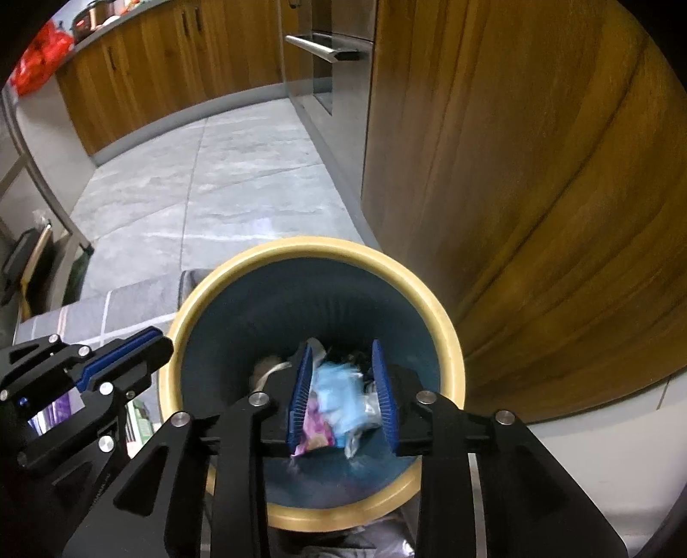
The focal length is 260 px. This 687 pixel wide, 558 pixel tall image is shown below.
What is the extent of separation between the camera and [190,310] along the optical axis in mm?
213

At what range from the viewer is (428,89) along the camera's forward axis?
19.7 cm

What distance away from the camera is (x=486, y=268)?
0.212 m

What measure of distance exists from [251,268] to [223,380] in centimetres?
13.8

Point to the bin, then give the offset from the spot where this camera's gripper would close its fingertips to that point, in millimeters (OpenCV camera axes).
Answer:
[447,339], offset (85, 10, 77)

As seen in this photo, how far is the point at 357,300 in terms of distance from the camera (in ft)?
0.968

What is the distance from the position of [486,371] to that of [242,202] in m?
0.692

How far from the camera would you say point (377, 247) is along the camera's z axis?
0.498 metres

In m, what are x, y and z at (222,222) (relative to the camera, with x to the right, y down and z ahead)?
(-0.324, -0.162, 0.635)

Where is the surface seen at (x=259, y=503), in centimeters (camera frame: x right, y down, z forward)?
(-2.0, 5.1, 4.3)

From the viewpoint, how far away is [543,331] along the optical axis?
0.510 feet

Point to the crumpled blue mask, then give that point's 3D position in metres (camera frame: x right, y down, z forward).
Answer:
[339,395], at (-0.006, 0.137, 0.303)

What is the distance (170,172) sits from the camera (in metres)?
0.784

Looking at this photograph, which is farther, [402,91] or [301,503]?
[402,91]

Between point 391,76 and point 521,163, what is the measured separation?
21.0 cm

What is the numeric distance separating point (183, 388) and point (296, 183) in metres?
0.654

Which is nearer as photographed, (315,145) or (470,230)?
(470,230)

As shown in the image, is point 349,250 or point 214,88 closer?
point 349,250

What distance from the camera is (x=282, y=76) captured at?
101.6 centimetres
